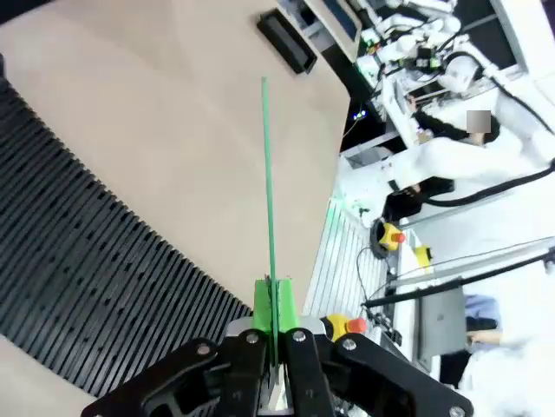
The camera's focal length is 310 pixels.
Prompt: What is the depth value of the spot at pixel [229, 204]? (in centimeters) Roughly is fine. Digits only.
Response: 43

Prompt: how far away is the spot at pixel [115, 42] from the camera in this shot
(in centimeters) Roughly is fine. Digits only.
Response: 35

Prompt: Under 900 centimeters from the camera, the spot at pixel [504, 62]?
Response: Yes

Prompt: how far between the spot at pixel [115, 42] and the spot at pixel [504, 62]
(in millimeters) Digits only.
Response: 5403

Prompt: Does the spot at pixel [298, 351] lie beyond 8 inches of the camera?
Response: No

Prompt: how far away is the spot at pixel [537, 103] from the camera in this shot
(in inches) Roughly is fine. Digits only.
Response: 120

